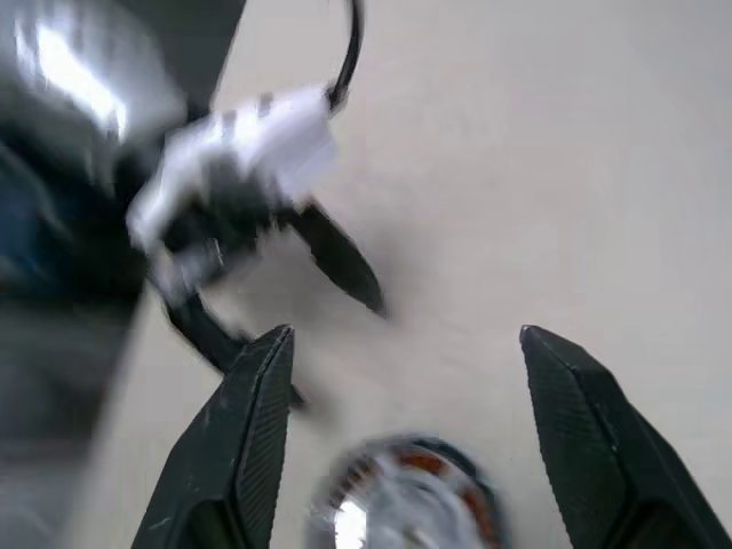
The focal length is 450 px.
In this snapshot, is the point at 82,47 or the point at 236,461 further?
the point at 82,47

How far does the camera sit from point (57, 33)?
0.633 feet

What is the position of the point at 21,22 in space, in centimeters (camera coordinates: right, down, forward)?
(-14.4, -10.5, 18.7)

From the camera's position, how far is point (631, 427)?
70 millimetres

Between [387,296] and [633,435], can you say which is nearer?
[633,435]

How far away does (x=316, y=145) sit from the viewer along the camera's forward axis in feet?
0.573

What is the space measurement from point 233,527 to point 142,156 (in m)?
0.179

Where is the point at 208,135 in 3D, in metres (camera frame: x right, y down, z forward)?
(-0.056, -0.050, 0.163)

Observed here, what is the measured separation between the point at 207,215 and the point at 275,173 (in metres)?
0.034

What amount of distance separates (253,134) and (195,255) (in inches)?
2.20

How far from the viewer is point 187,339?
192mm

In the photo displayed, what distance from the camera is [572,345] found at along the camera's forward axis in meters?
0.094

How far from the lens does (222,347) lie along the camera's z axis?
19.1cm

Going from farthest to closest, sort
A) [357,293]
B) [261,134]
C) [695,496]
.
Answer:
[357,293], [261,134], [695,496]

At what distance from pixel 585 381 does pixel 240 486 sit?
0.191ft

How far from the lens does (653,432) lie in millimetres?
70

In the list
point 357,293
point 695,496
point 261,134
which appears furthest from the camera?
point 357,293

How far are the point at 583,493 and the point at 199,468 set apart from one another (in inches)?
2.43

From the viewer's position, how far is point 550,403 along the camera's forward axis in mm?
89

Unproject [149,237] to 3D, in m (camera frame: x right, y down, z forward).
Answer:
(-0.087, -0.014, 0.182)

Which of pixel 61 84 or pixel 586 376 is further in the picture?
pixel 61 84

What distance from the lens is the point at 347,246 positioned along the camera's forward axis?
236mm
